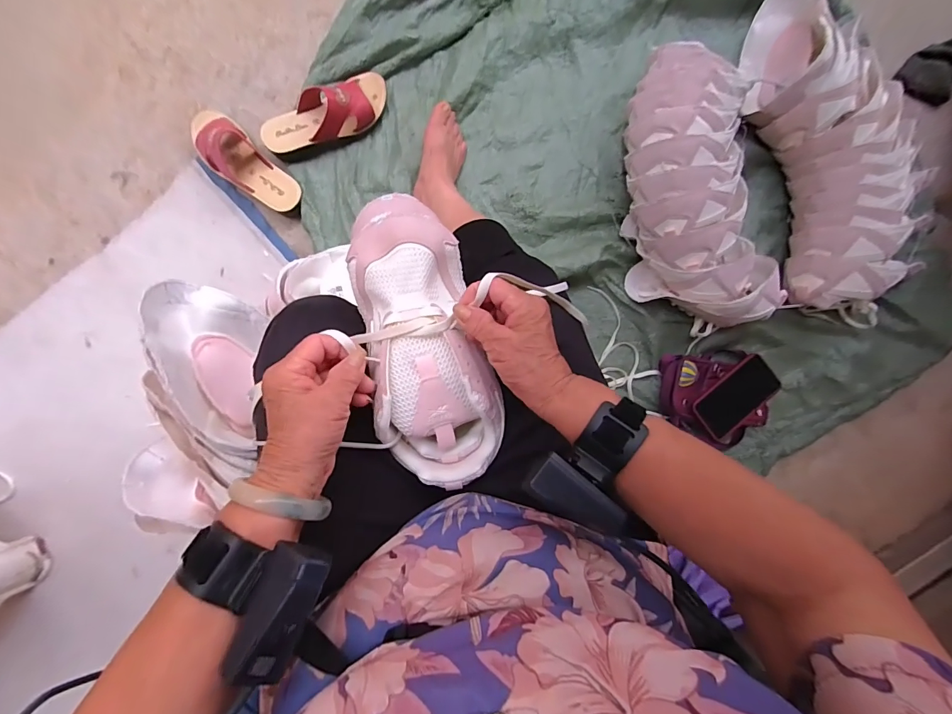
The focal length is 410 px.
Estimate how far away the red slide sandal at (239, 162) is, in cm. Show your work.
Edges: (194, 116), (292, 212)
True size ≈ 23.4 cm
Size in pixels = √((292 - 194)² + (212 - 116)²) = 137 px
Depth = focal length · true size / size in pixels = 410 · 23.4 / 137 = 70.0 cm
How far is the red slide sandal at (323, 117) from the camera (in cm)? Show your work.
Edges: (259, 131), (386, 96)
True size ≈ 22.3 cm
Size in pixels = √((386 - 259)² + (131 - 96)²) = 132 px
Depth = focal length · true size / size in pixels = 410 · 22.3 / 132 = 69.3 cm
